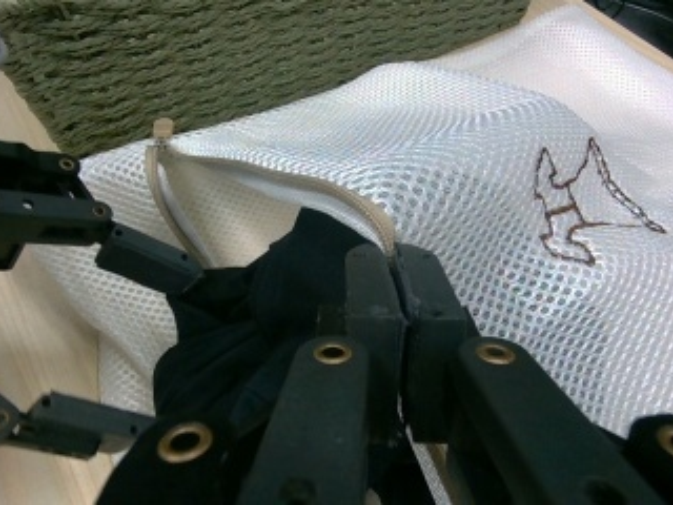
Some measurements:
depth reading for the spot at 169,274	193 mm
camera-nearest of the spot at 608,41 and the spot at 62,373	The spot at 62,373
depth reading for the spot at 287,272	160 mm
farther from lens, the spot at 291,394 or the spot at 181,312	The spot at 181,312
Distance (the spot at 291,394, the spot at 169,274)	145 mm
dist the spot at 287,272 to the spot at 181,312	63 mm
